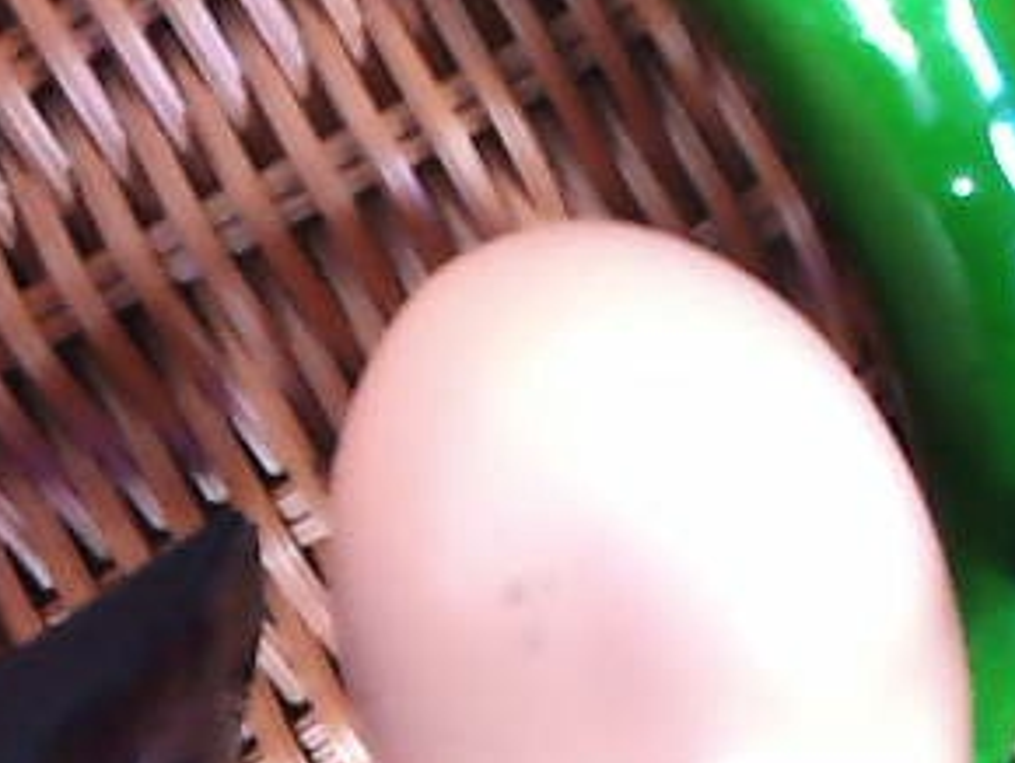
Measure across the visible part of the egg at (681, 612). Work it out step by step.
True size ≈ 4.4 cm
Endpoints: (334, 612), (957, 612)
Size in pixels = 957 - 334 = 623 px
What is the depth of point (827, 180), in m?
0.123
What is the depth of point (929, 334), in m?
0.124
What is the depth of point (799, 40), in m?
0.114
